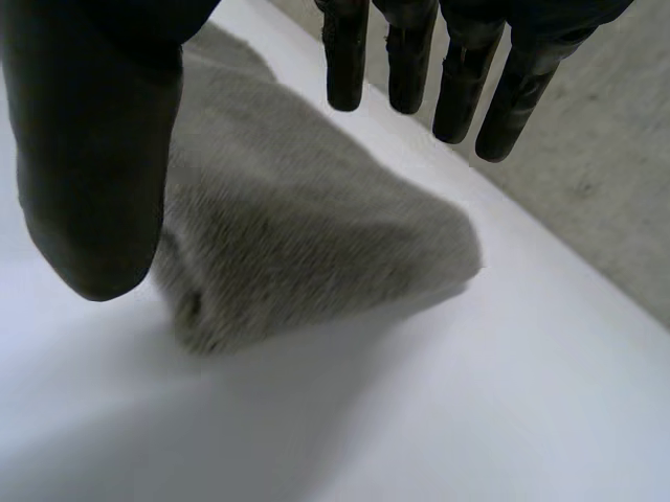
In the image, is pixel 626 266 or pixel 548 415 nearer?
pixel 548 415

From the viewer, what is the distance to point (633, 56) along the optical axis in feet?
1.663

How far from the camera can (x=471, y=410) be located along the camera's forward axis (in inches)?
12.03

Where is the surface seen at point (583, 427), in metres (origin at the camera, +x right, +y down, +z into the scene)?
(0.206, 0.147, 0.333)

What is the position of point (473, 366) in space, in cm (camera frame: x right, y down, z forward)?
(11.7, 9.8, 33.8)

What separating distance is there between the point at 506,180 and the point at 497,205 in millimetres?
72

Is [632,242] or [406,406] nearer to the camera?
[406,406]

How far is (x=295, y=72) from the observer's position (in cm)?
60.0

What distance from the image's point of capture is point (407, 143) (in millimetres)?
593

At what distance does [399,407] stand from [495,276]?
219mm

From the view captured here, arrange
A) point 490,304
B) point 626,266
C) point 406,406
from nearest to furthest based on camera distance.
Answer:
1. point 406,406
2. point 490,304
3. point 626,266

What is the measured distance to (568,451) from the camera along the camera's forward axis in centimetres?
31.2

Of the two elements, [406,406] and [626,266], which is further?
[626,266]

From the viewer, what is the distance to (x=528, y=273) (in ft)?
1.546

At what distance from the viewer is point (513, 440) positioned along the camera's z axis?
30.0cm

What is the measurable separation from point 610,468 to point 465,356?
0.441 ft

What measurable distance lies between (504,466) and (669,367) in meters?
0.296

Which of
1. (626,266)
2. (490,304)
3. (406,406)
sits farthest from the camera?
(626,266)

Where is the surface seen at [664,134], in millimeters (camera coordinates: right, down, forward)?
(406, -138, 499)

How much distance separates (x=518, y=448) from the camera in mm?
297

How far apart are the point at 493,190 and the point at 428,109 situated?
0.180m

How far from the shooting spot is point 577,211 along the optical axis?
56.7 cm

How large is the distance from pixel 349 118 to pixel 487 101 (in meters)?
0.223
